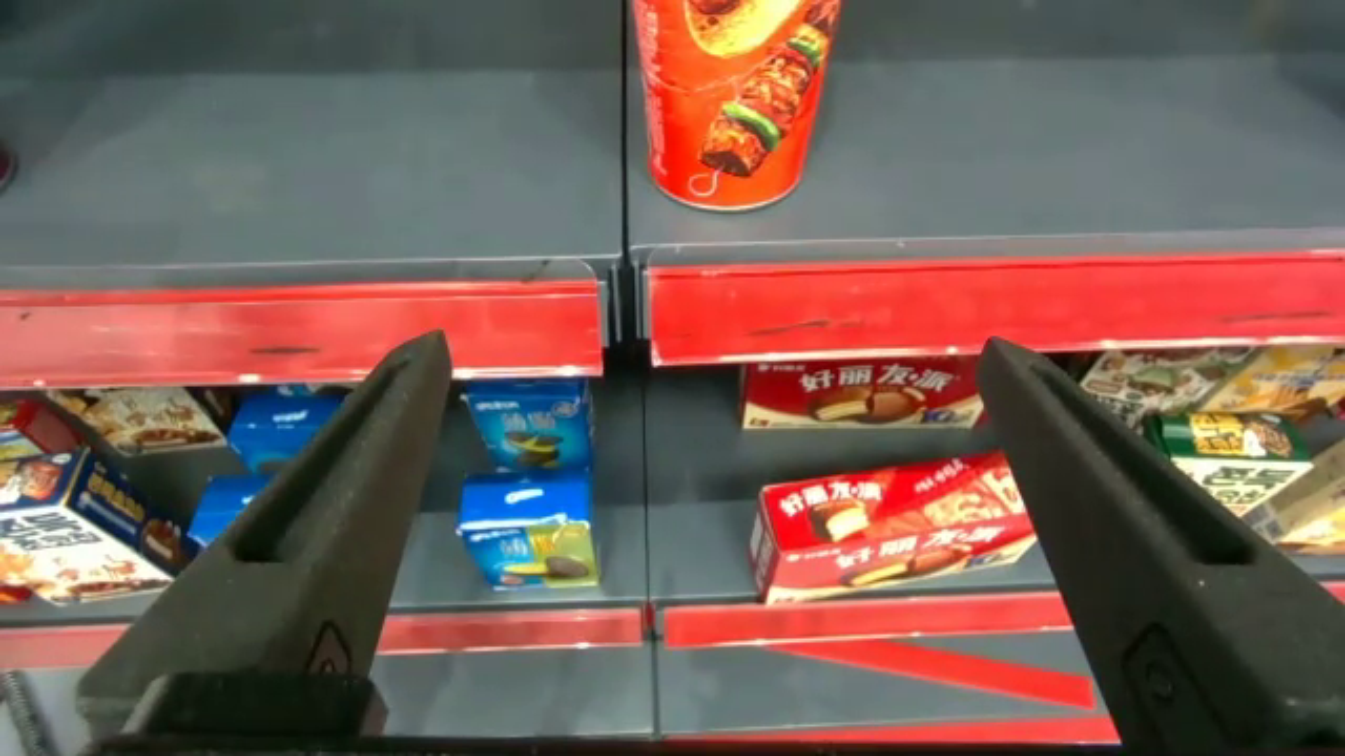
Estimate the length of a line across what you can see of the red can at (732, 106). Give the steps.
Physical size ≈ 6.7 cm
Opposite edges: (646, 106), (816, 106)
Apparent size = 816 - 646 = 170 px
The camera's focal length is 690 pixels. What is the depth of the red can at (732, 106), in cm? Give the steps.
Depth = focal length * physical size / apparent size = 690 * 6.7 / 170 = 27.2 cm
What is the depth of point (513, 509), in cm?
51.4
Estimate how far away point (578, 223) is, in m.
0.287
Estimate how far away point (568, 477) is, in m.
0.529
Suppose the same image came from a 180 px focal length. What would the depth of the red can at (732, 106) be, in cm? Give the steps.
Depth = focal length * physical size / apparent size = 180 * 6.7 / 170 = 7.1 cm
